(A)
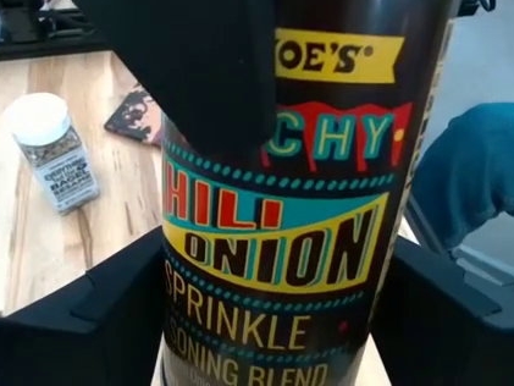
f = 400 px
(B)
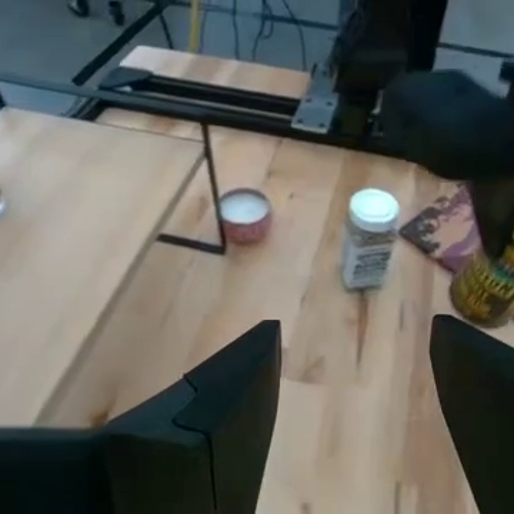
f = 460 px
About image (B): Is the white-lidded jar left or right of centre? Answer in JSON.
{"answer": "right"}
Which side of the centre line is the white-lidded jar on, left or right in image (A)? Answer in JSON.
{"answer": "left"}
